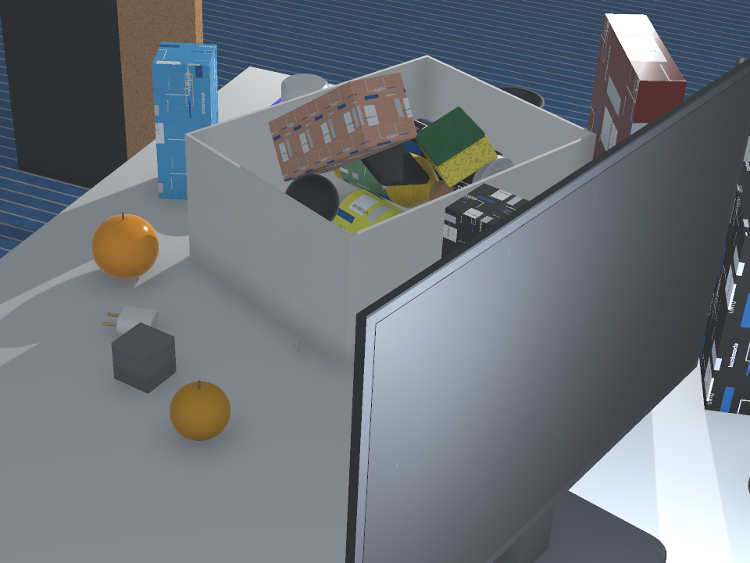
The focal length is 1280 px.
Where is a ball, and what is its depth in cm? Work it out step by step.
Pixel: (316, 195)
Edge pixels: (295, 179), (338, 206)
Size in pixels = sqrt((338 - 295)^2 + (206 - 179)^2) = 51 px
Real size: about 6.0 cm
Depth = focal length * real size / size in pixels = 1280 * 6.0 / 51 = 150.6 cm
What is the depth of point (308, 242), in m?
1.40
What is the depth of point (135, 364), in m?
1.37
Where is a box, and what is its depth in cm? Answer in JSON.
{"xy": [343, 126], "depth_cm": 141.4}
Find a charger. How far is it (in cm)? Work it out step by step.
Pixel: (133, 318)
Edge pixels: (102, 325), (157, 313)
Size in pixels = sqrt((157 - 102)^2 + (325 - 313)^2) = 56 px
Real size: about 6.4 cm
Depth = focal length * real size / size in pixels = 1280 * 6.4 / 56 = 146.3 cm
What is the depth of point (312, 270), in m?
1.41
